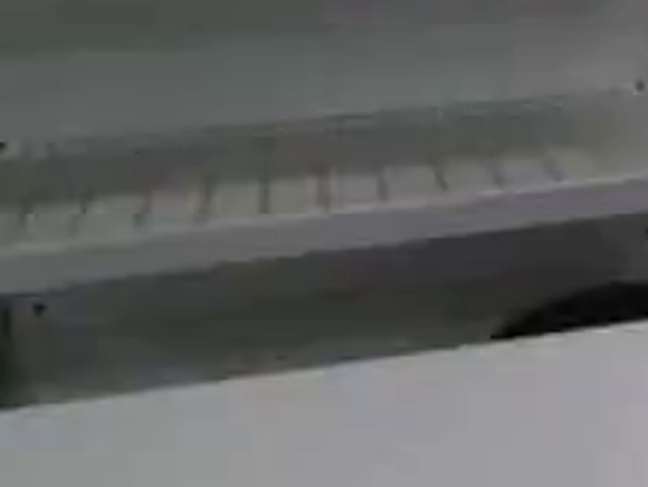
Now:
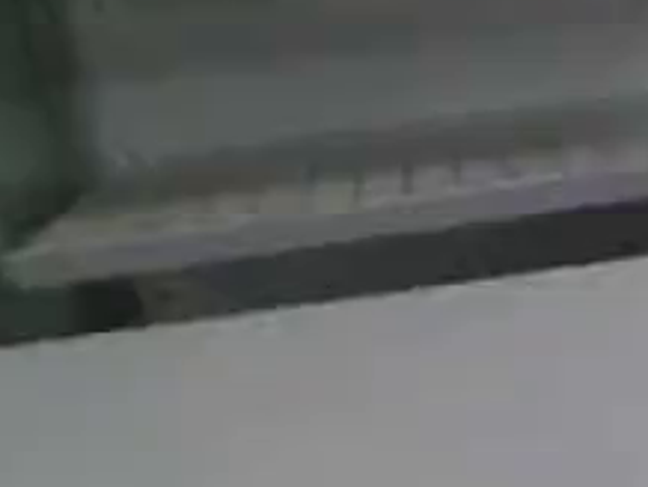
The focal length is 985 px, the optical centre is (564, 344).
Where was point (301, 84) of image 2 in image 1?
[199, 69]
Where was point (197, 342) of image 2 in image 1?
[46, 437]
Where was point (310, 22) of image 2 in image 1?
out of view
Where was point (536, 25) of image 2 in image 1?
[468, 13]
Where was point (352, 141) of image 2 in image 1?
[257, 136]
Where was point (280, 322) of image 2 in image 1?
[161, 406]
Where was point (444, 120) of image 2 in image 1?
[362, 115]
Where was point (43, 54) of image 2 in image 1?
out of view
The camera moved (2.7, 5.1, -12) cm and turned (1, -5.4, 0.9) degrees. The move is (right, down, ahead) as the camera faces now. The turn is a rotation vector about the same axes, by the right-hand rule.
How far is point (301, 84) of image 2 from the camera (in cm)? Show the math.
In image 1: (199, 69)
Lens distortion: small
Corrected for the turn = (199, 69) rotated by (-1, 5.4, -0.9) degrees = (299, 100)
Parallax in y = 100 - 84 = 16 px
Pixels from centre = 100 - 344 = -244 px
Depth = (focal length * move down - pixels from centre * move ahead) / parallax = (985 * 5.1 - (-244) * (-12)) / 16 = (5023.5 - 2928) / 16 = 2095.5 / 16 = 131.0 cm
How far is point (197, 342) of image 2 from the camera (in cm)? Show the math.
In image 1: (46, 437)
Lens distortion: small
Corrected for the turn = (46, 437) rotated by (-1, 5.4, -0.9) degrees = (160, 457)
Parallax in y = 457 - 342 = 115 px
Pixels from centre = 457 - 344 = 113 px
Depth = (focal length * move down - pixels from centre * move ahead) / parallax = (985 * 5.1 - 113 * (-12)) / 115 = (5023.5 - (-1356)) / 115 = 6379.5 / 115 = 55.5 cm
